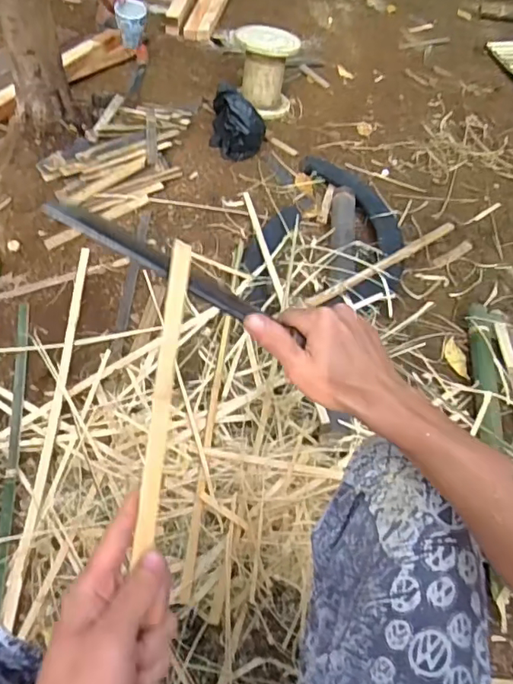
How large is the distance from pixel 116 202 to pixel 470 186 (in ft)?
3.36

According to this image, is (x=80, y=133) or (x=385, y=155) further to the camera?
(x=385, y=155)

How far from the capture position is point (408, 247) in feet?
4.10

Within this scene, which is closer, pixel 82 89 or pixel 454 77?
pixel 82 89

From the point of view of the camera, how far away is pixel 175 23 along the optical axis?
2015 mm

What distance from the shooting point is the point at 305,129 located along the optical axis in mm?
1639

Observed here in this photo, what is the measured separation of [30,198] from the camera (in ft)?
3.88

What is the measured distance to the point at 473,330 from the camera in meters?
1.11

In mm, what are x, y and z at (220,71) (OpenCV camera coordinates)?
(-129, -968, 1821)

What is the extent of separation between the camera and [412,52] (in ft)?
6.91

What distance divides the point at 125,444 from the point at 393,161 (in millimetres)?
1178

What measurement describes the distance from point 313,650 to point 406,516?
0.17 meters

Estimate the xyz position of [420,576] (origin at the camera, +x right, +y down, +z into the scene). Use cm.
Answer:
(13.8, 19.8, 42.9)

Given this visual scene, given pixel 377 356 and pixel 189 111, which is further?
pixel 189 111

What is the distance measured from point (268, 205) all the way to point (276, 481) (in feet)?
2.40

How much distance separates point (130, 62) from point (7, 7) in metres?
0.75

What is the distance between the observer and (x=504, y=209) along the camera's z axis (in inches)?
57.23

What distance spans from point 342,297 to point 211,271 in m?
0.30

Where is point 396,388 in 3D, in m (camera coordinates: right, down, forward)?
(0.114, 0.037, 0.411)

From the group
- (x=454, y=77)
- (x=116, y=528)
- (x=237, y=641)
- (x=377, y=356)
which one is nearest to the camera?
(x=116, y=528)

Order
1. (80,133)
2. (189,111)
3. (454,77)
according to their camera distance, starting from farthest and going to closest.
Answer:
(454,77) → (189,111) → (80,133)

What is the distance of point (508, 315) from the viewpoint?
3.855 feet

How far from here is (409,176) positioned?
1495mm
